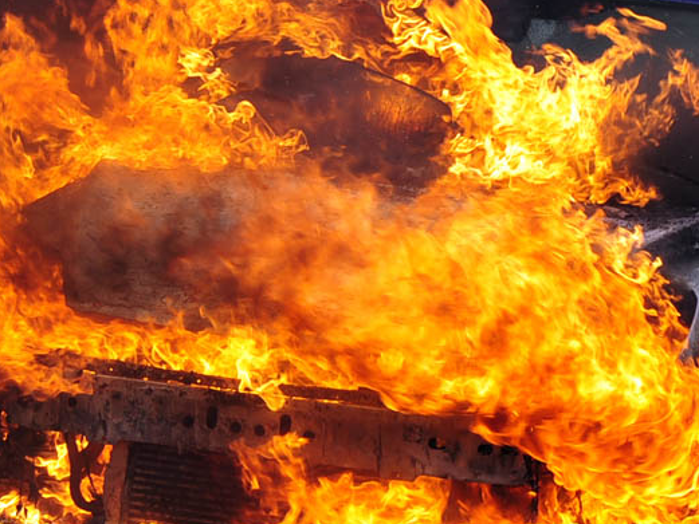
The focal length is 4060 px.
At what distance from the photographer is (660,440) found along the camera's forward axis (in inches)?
414

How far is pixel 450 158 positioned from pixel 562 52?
3.08 feet

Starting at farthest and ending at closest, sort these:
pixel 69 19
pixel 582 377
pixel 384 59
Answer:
pixel 69 19 > pixel 384 59 > pixel 582 377

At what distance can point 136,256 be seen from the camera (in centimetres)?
1088

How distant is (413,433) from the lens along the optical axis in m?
10.6

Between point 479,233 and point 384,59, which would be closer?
point 479,233

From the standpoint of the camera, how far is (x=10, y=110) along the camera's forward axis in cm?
1212

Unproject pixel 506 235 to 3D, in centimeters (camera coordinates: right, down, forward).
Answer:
(41, -7, 1066)

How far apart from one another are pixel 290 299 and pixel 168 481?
1023 millimetres

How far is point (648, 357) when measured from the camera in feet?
34.3

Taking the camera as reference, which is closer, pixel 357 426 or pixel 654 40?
pixel 357 426

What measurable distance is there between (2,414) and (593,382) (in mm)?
1939

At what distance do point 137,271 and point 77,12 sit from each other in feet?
35.8

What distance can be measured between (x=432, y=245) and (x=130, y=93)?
2090mm

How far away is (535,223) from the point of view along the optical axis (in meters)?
10.8

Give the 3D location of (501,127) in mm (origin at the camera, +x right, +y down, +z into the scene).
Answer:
(448, -396, 11977)

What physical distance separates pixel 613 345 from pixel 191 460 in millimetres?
1465

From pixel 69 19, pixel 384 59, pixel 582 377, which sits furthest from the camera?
pixel 69 19

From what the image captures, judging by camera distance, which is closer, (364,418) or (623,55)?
(364,418)

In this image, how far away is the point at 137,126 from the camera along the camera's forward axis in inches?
473

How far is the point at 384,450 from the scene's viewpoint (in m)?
10.7

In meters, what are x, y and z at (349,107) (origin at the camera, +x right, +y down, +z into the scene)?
(0.00, -0.47, 12.44)

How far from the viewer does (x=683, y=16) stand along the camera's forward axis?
1288cm
